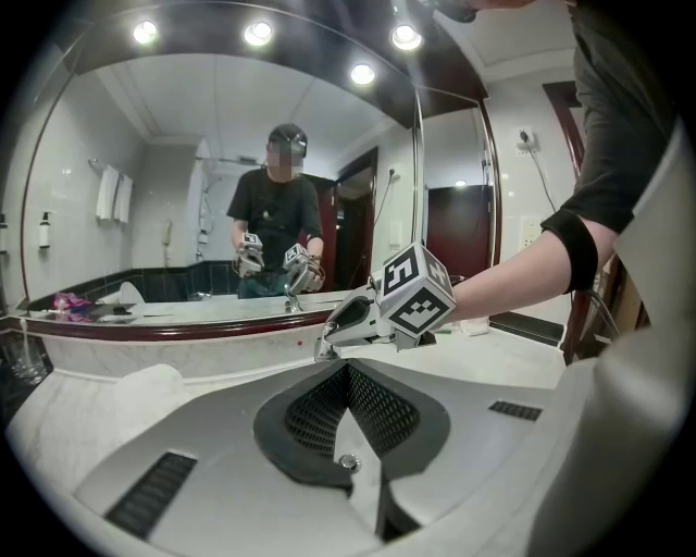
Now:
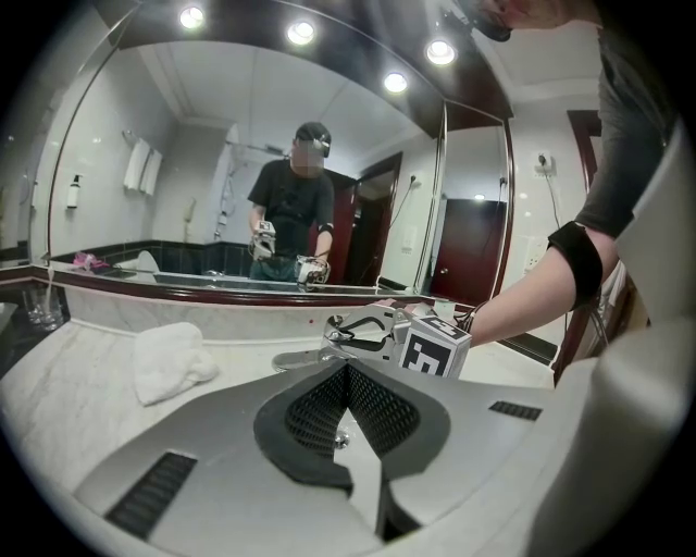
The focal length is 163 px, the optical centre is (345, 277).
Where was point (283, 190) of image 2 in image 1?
[263, 201]
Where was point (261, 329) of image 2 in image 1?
[245, 359]
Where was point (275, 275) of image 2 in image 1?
[264, 292]
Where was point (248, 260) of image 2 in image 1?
[235, 277]
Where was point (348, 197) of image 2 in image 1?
[328, 199]
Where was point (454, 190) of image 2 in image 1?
[434, 180]
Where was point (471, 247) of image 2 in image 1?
[460, 235]
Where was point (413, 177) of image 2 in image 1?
[392, 171]
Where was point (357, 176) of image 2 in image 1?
[335, 177]
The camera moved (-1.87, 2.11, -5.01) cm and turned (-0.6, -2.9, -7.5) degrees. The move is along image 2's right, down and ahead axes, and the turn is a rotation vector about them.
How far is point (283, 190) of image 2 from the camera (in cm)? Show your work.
Same point in image 1: (263, 201)
Lens distortion: too large to triangulate
Depth ~ 86.7 cm
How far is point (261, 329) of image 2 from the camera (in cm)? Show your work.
Same point in image 1: (245, 359)
Lens distortion: too large to triangulate
Depth ~ 37.0 cm
